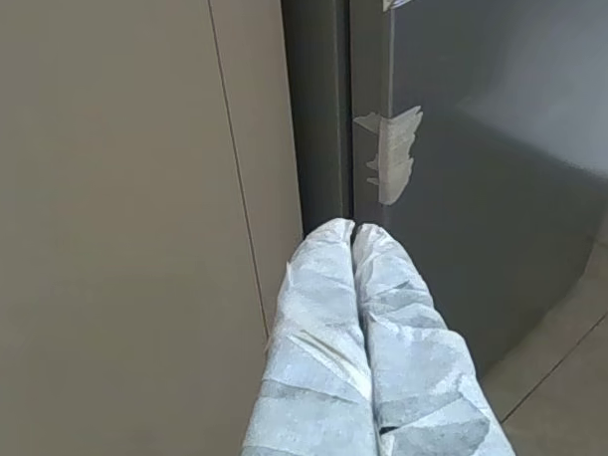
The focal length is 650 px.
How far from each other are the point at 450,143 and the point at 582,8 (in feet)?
0.833

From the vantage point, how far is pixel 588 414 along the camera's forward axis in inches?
46.81

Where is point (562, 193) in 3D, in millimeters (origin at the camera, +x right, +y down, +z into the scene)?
(427, -55, 1079)

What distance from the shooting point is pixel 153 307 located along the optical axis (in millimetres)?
662

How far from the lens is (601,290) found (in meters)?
1.378

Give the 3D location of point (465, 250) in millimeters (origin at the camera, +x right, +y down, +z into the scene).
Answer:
(222, 32, 893)

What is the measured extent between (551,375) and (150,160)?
3.231 feet

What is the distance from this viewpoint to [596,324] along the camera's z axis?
1.325m

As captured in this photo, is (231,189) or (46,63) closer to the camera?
(46,63)

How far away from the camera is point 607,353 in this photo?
127.2 centimetres

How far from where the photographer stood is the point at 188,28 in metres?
0.535

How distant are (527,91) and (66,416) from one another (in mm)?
643

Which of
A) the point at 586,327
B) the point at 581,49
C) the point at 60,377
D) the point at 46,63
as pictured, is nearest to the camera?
the point at 46,63

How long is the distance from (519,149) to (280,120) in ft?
1.190

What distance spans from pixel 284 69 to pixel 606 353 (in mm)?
974

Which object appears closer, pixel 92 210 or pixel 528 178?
pixel 92 210

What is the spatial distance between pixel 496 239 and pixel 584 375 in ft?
1.558

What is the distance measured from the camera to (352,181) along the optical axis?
0.709 metres

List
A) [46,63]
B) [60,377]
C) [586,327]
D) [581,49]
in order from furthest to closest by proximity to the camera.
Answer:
1. [586,327]
2. [581,49]
3. [60,377]
4. [46,63]

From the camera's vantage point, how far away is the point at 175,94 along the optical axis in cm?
55.7

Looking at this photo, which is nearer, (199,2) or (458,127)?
(199,2)

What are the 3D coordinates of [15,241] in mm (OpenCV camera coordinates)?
(-230, 11, 514)

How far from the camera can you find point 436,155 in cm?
71.3
